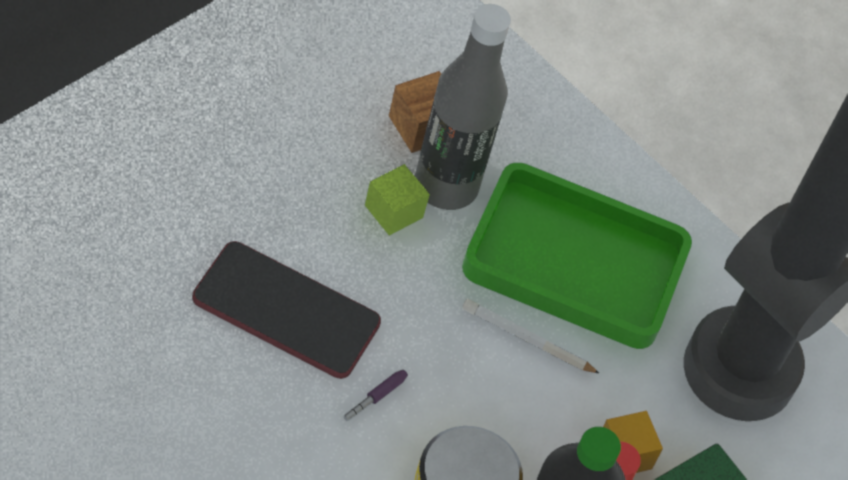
**Question:** Determine whether the cube near (396, 199) is located at a distance greater than 1 meter from the camera.
1. Yes
2. No
**Answer:** 1

**Question:** what is distance between the cube near (396, 199) and the bottle near (466, 114)
1. 0.11 meters
2. 0.06 meters
**Answer:** 1

**Question:** From the camera's point of view, is the tray near (577, 255) more than 4 meters away?
1. Yes
2. No
**Answer:** 2

**Question:** Please estimate how far the phone near (287, 309) lies from the spot at pixel (233, 394).
1. 0.28 meters
2. 0.09 meters
3. 0.16 meters
4. 0.05 meters
**Answer:** 2

**Question:** If you measured from the camera, would the bottle near (466, 114) or the spot at pixel (644, 14) be closer?
1. the bottle near (466, 114)
2. the spot at pixel (644, 14)
**Answer:** 1

**Question:** Along the viewing direction, how far away is the phone near (287, 309)?
1. 8.20 meters
2. 0.79 meters
3. 1.72 meters
4. 3.76 meters
**Answer:** 3

